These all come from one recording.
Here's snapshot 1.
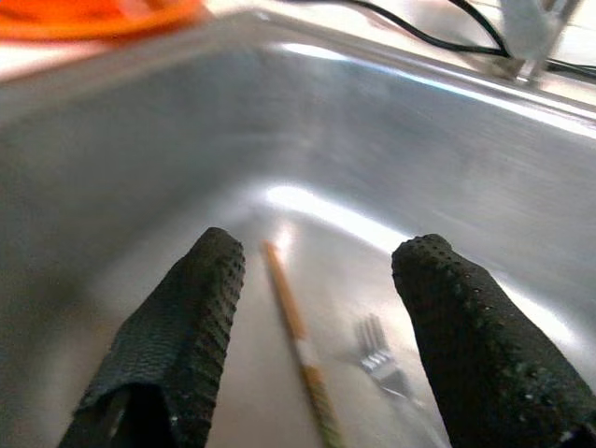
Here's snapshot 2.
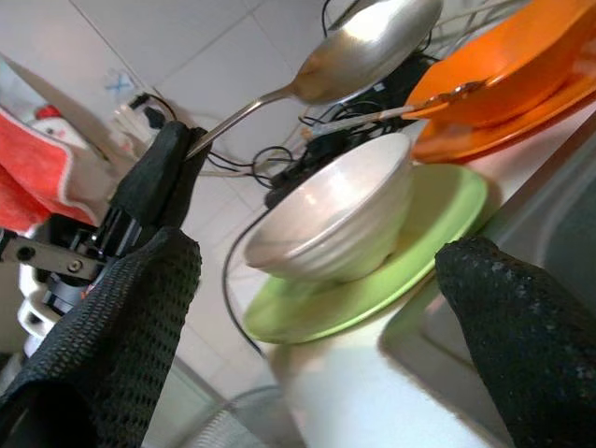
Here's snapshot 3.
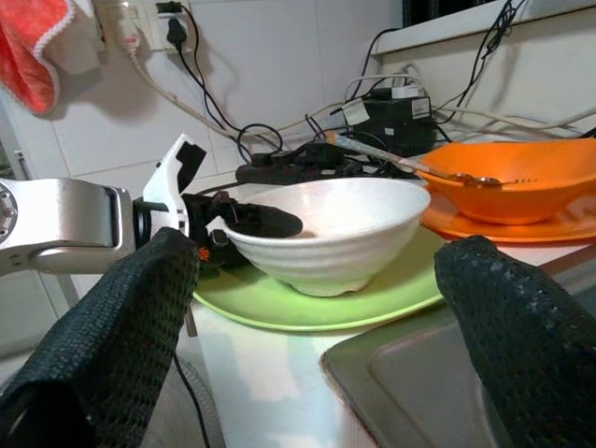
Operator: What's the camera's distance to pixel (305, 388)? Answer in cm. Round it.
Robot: Roughly 21 cm.
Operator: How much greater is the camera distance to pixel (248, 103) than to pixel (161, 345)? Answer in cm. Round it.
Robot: Roughly 70 cm.
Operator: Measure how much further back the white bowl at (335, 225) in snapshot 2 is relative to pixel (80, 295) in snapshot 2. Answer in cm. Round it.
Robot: Roughly 4 cm.
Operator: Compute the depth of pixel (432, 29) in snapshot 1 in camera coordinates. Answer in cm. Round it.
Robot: Roughly 36 cm.
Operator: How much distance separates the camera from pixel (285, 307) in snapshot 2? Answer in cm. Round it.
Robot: Roughly 34 cm.
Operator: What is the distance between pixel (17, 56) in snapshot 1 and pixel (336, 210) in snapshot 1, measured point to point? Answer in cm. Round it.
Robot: Roughly 28 cm.
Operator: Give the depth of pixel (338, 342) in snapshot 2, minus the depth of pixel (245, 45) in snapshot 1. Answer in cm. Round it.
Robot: -7 cm.
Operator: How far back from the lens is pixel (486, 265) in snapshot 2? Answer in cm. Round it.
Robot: Roughly 8 cm.
